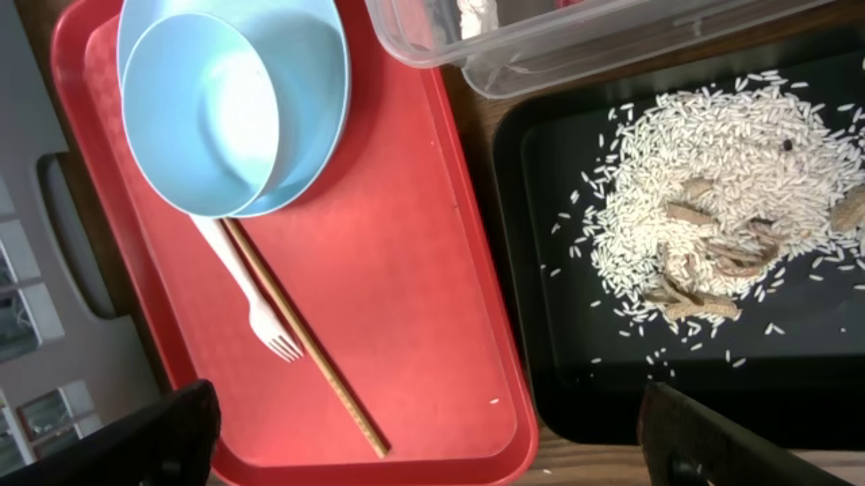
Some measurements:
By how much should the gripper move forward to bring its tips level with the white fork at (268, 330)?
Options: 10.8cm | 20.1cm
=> 20.1cm
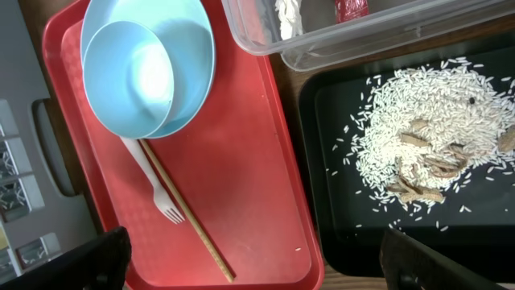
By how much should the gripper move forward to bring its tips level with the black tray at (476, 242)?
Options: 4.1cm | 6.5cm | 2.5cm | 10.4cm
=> 10.4cm
